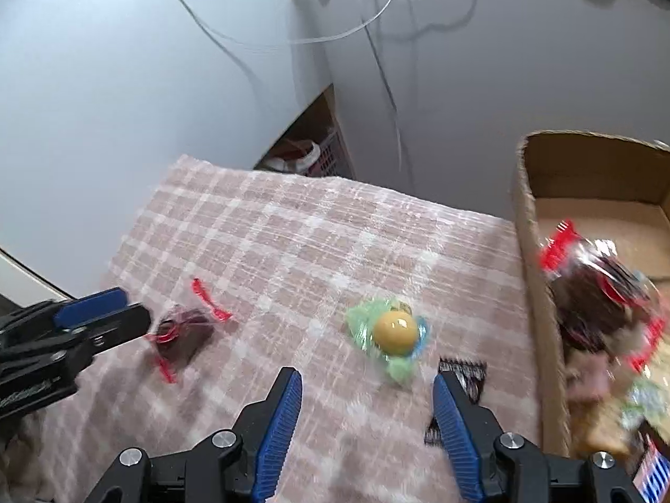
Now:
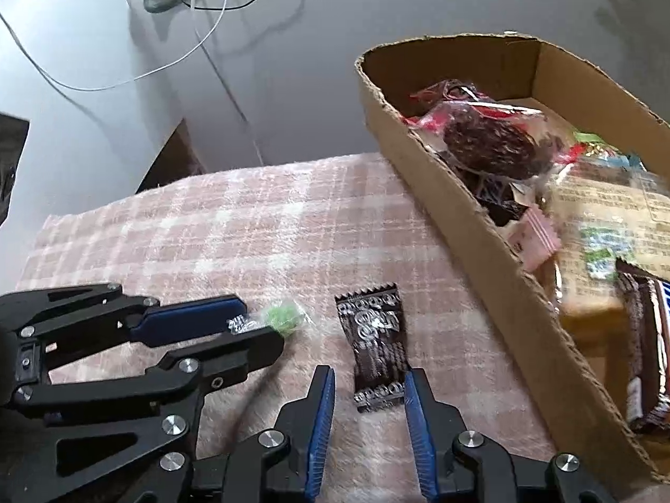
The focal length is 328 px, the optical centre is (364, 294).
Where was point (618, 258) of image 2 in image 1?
[645, 417]
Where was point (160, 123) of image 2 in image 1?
[308, 83]
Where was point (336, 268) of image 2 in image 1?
[448, 327]
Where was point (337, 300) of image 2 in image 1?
[442, 360]
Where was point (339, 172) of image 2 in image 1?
[475, 236]
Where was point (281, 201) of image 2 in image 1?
[420, 245]
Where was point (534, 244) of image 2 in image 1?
[593, 380]
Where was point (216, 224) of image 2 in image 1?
[358, 244]
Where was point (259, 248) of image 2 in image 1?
[391, 283]
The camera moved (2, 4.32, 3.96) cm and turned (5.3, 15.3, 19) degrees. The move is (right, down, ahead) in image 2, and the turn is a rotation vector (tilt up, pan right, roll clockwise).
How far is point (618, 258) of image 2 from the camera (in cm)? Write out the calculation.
In image 1: (645, 417)
Lens distortion: too large to triangulate
Depth by eye ~ 10.4 cm
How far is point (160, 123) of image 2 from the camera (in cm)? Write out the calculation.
In image 1: (308, 83)
Lens distortion: too large to triangulate
Depth by eye ~ 47.1 cm
